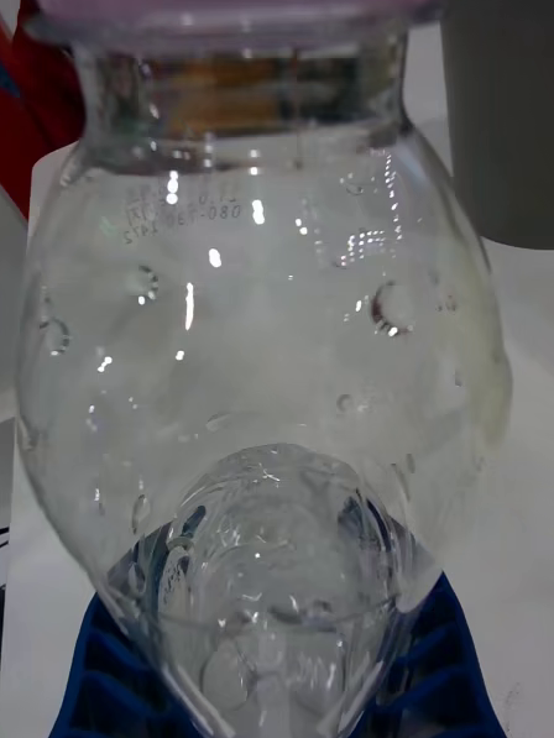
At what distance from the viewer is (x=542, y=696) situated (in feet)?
0.681

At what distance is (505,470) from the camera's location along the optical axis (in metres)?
0.279

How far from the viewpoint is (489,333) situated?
13.28 inches

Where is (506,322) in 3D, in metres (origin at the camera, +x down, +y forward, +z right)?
(-0.033, 0.349, 0.164)

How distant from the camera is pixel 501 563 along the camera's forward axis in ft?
0.810

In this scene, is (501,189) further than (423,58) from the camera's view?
No

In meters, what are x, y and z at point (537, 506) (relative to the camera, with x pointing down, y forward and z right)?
(0.075, 0.262, 0.142)

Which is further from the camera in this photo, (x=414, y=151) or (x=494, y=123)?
(x=414, y=151)

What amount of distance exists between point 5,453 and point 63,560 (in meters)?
0.943

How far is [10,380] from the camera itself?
1.168 meters

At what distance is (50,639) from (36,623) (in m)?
0.015

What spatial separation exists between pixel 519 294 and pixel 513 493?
165 mm

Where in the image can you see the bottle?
(264, 387)

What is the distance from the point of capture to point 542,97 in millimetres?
299

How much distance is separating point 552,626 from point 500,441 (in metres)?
0.101

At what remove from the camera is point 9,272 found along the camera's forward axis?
997 millimetres

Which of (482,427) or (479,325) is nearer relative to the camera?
(482,427)

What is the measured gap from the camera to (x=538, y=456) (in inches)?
11.07
